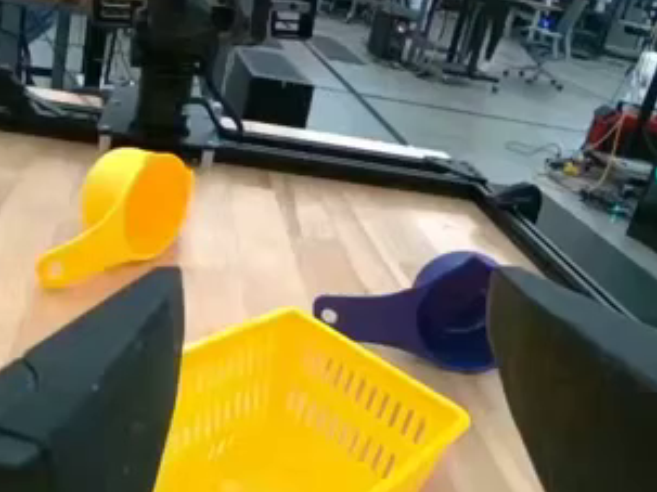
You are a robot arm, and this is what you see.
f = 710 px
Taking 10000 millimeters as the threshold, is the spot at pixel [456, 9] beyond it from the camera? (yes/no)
No.
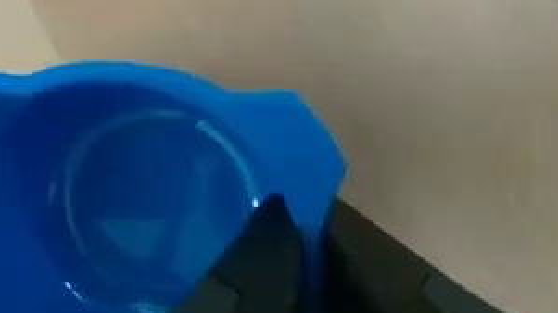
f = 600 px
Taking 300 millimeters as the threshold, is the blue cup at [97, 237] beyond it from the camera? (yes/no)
No.
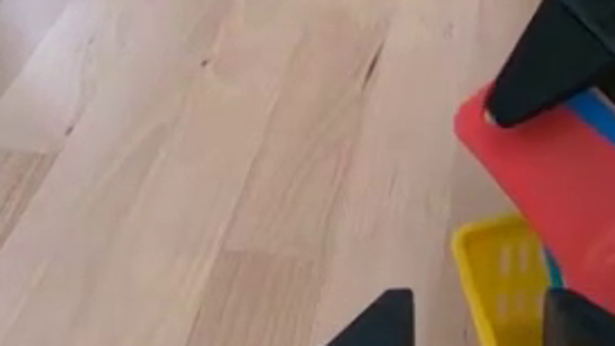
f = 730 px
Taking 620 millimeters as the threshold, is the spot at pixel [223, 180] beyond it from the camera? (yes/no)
No.
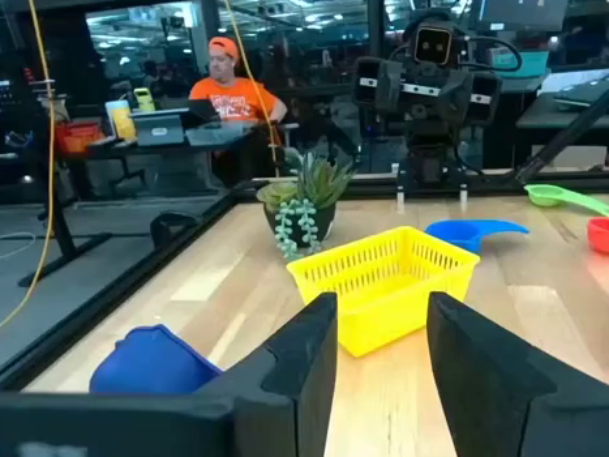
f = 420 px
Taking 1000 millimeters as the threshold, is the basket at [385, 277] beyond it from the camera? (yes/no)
No.
